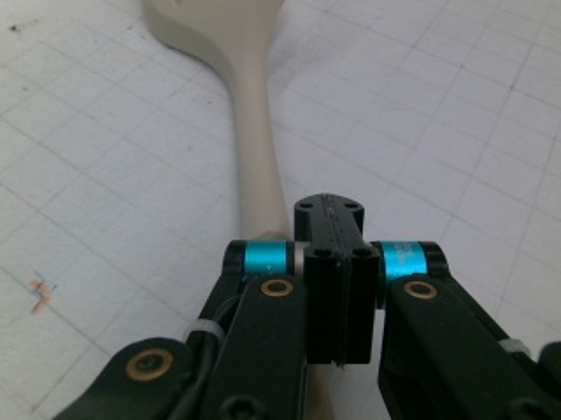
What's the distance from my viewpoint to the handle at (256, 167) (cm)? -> 13.8
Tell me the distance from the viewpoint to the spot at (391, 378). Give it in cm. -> 6.8
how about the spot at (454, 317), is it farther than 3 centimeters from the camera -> Yes
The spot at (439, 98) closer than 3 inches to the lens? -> No
